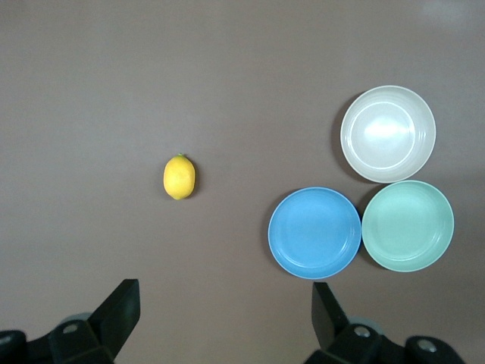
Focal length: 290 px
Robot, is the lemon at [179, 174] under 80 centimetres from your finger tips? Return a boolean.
True
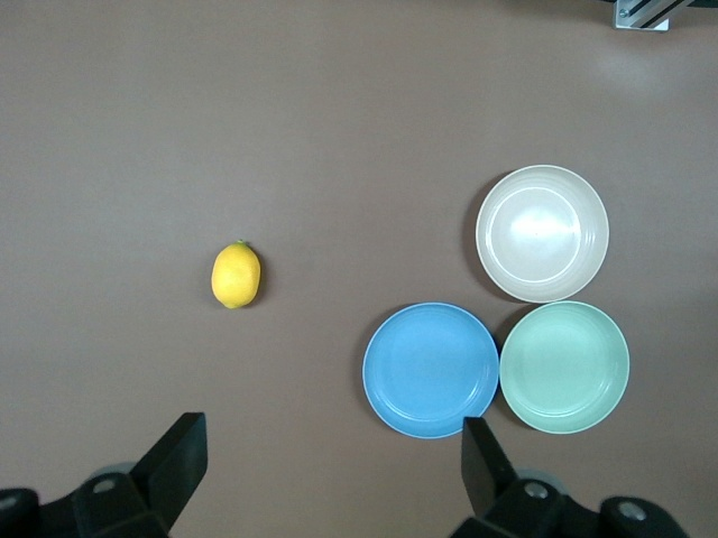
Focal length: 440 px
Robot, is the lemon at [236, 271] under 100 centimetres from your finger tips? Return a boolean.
True
